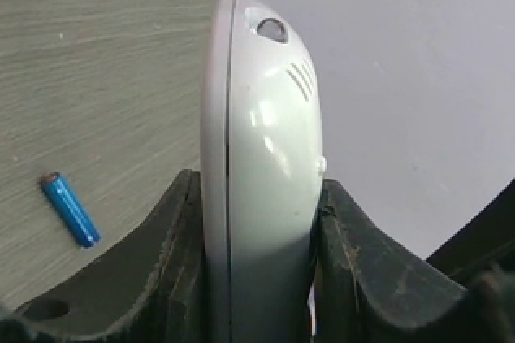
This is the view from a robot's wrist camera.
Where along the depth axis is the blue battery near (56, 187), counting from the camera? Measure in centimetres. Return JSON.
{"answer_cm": 31.1}
